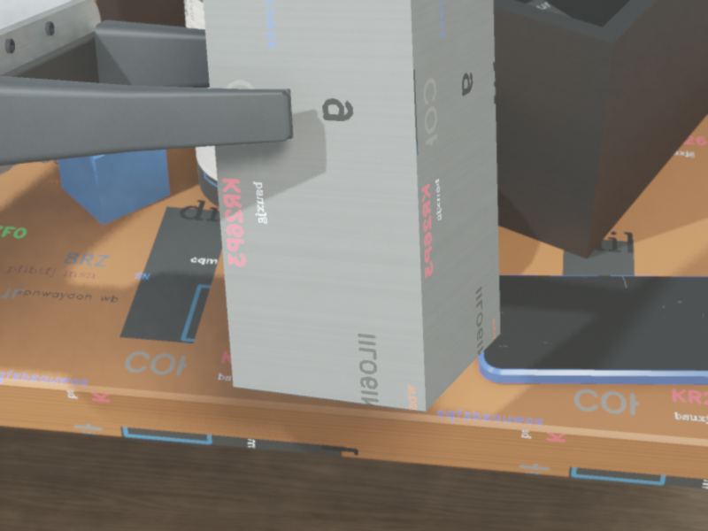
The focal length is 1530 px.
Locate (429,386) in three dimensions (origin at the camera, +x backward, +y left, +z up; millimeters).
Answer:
(-488, -24, -38)

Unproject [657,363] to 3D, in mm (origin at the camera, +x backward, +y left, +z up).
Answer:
(-670, -133, -43)

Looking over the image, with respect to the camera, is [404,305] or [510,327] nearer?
[404,305]

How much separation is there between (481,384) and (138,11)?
0.966ft

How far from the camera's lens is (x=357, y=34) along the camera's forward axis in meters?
0.457

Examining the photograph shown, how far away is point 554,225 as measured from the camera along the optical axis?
2.426 feet

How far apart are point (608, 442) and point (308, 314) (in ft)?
0.686

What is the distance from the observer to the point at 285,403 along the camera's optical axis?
26.10 inches

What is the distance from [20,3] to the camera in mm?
557

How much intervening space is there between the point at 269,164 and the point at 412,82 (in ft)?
0.187

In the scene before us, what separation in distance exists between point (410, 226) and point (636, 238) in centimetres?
30.8

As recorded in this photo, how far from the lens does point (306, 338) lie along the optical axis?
1.628ft

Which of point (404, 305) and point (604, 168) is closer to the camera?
point (404, 305)

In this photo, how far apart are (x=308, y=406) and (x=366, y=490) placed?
0.837 m

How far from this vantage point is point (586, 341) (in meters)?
0.682

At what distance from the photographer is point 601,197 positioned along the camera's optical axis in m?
0.726

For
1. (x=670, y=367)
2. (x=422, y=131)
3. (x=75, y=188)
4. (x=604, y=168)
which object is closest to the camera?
(x=422, y=131)

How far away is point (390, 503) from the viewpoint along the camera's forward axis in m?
1.471

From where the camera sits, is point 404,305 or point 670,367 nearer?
point 404,305

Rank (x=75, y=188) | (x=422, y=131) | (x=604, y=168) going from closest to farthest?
(x=422, y=131) → (x=604, y=168) → (x=75, y=188)

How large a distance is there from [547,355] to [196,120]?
0.264 meters

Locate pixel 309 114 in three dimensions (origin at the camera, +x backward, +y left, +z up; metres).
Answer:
(-0.471, 0.014, 0.046)

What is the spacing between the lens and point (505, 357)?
2.210 feet
